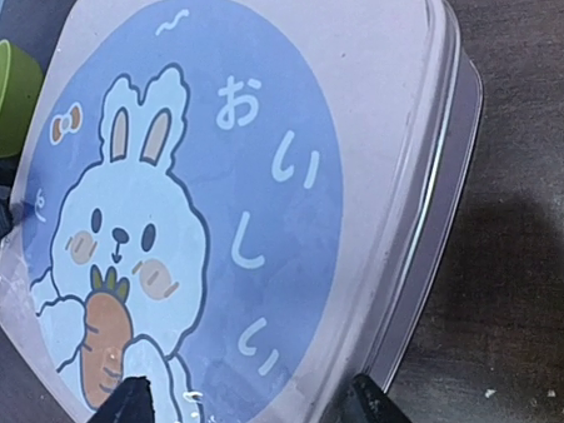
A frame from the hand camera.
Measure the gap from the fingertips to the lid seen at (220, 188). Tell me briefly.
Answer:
57mm from the fingertips.
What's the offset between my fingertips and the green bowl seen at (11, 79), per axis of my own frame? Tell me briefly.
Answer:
Shift 188mm to the left, 31mm up and 250mm forward.
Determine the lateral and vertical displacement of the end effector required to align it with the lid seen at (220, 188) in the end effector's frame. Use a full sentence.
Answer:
It's 7mm to the left and 34mm up in the gripper's frame.
